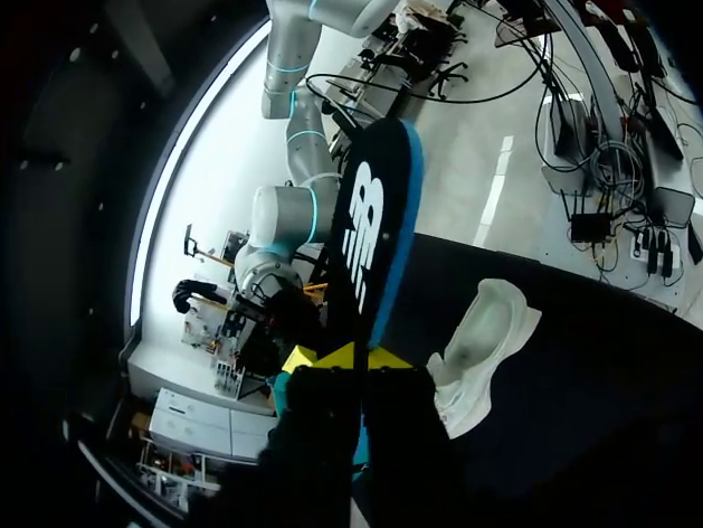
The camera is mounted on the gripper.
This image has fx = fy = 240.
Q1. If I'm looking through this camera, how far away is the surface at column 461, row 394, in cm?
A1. 24.8

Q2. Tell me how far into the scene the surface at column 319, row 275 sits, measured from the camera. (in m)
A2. 3.516

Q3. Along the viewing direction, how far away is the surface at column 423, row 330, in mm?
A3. 476

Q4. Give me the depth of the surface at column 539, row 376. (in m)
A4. 0.229

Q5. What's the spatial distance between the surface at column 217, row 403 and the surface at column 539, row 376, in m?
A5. 3.931

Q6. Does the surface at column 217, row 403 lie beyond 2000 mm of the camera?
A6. yes

